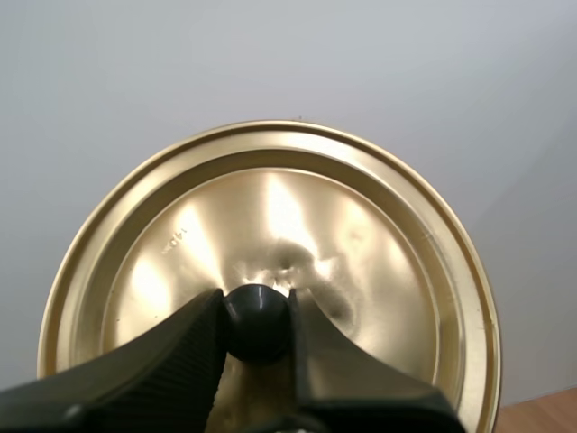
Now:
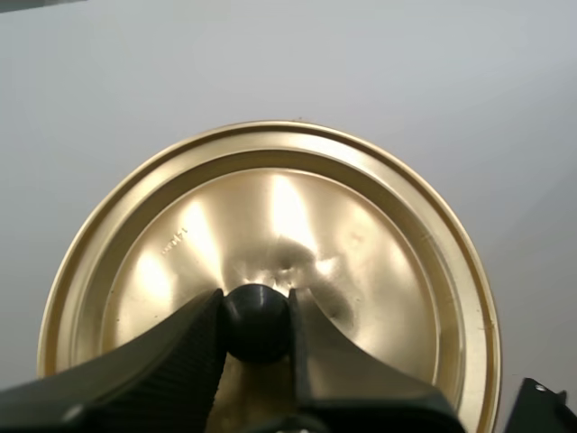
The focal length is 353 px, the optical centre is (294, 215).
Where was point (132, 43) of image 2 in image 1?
[95, 14]
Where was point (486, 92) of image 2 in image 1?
[471, 55]
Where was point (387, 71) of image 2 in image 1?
[369, 36]
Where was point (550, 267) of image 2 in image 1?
[536, 230]
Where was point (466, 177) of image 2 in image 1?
[453, 144]
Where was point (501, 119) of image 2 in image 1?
[486, 83]
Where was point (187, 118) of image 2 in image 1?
[161, 94]
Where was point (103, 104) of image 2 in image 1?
[68, 82]
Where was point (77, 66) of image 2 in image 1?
[35, 40]
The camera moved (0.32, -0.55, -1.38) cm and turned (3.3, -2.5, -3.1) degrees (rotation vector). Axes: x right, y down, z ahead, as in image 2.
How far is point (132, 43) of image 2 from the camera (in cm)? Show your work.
Match in image 1: (95, 14)
Lens distortion: small
With the camera's turn undone = (95, 14) rotated by (-3.3, 2.5, 3.1) degrees = (130, 35)
Shift in y = 35 - 43 = -8 px, too small to triangulate
Depth by eye ~ 45.7 cm
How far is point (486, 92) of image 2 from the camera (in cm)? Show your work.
Match in image 1: (471, 55)
Lens distortion: small
With the camera's turn undone = (471, 55) rotated by (-3.3, 2.5, 3.1) degrees = (494, 86)
Shift in x = 494 - 486 = 8 px, too small to triangulate
Depth by eye ~ 50.1 cm
